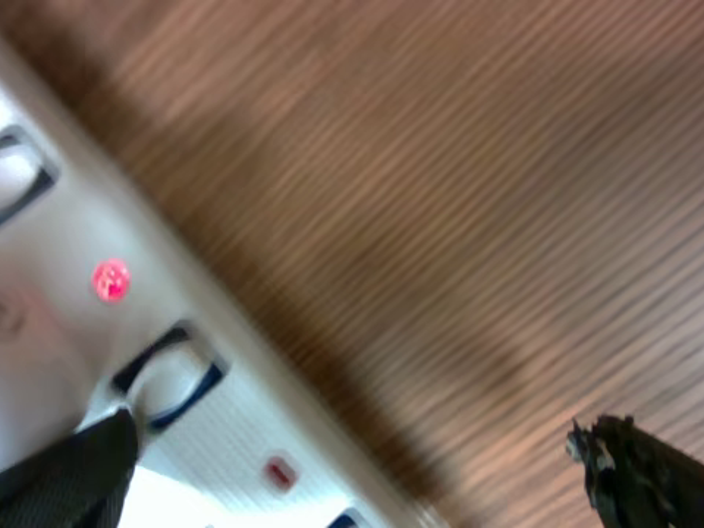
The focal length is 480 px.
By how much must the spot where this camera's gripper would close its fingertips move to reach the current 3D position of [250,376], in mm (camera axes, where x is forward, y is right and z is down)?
(9, -24, -10)

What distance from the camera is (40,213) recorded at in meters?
0.099

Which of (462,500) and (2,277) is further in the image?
(462,500)

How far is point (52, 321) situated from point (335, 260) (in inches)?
2.31

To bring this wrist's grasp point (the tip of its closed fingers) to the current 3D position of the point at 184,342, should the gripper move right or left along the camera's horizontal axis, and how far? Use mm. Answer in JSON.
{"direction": "left", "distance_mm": 38}

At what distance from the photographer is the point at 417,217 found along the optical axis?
11.0 cm

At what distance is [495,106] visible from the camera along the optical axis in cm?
10.5

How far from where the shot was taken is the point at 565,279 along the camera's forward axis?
10.8cm

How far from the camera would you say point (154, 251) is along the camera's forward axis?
104mm

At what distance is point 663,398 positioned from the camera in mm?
109

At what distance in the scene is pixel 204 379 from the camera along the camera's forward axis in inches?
4.04

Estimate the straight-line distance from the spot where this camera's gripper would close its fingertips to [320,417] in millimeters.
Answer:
22

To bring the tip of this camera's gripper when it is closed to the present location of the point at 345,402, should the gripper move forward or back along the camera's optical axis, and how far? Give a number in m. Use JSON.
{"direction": "forward", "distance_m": 0.024}

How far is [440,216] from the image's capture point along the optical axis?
0.359 ft

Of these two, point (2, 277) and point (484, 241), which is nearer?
point (2, 277)

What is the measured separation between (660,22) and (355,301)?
0.090 metres

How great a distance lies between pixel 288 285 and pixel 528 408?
65 mm

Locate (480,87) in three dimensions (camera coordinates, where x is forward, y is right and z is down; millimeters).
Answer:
(104, 29, -39)

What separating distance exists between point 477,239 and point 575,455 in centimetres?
5.8

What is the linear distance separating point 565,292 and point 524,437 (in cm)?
3.7

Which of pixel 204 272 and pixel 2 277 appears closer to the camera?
pixel 2 277

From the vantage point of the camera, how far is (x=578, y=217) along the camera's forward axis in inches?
4.16

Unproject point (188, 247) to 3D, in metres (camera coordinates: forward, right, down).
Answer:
(0.118, -0.040, -0.004)

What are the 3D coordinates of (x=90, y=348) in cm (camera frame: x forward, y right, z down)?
(9.8, -5.3, 1.7)

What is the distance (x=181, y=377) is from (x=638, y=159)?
0.110m
